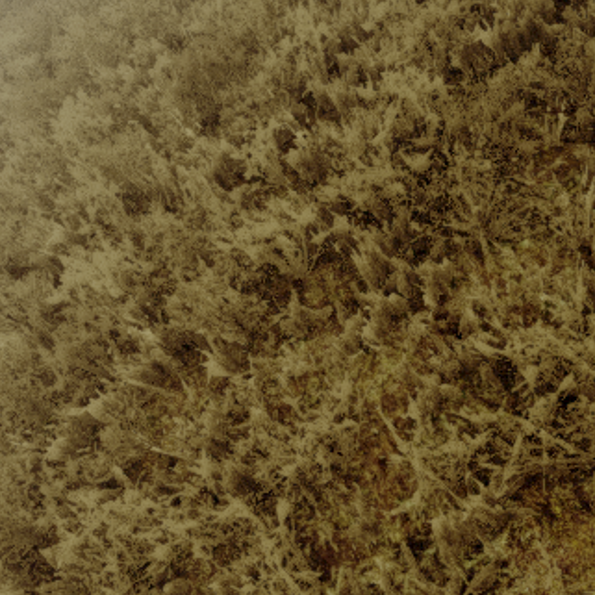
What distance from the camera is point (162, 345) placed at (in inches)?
150

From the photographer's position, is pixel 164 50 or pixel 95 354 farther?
pixel 164 50

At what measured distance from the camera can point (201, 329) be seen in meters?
3.35

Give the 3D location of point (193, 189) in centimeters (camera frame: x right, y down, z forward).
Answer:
(-77, -80, 420)

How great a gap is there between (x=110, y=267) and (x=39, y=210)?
1163mm

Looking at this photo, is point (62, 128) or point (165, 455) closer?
point (165, 455)

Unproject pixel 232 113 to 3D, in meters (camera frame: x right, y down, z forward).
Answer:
(-0.53, -1.49, 4.59)

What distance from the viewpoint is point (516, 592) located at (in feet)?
8.62

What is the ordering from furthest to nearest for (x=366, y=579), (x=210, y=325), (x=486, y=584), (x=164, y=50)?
(x=164, y=50)
(x=210, y=325)
(x=366, y=579)
(x=486, y=584)

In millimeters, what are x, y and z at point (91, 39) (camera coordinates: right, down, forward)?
(-2113, -2644, 5593)

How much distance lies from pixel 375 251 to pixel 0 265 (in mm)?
3513

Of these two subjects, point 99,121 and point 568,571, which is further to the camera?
point 99,121

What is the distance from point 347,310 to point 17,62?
5370mm

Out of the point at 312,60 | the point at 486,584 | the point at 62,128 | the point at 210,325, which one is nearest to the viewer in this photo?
the point at 486,584

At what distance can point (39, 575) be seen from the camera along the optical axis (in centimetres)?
347

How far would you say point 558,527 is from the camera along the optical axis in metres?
2.68

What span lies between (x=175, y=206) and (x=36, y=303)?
1304mm

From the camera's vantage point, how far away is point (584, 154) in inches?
122

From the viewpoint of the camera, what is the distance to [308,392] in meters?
3.39

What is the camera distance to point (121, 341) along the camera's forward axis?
379cm

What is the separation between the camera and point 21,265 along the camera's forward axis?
478 centimetres

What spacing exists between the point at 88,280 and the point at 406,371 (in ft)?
7.13

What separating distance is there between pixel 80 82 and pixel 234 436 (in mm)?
4505
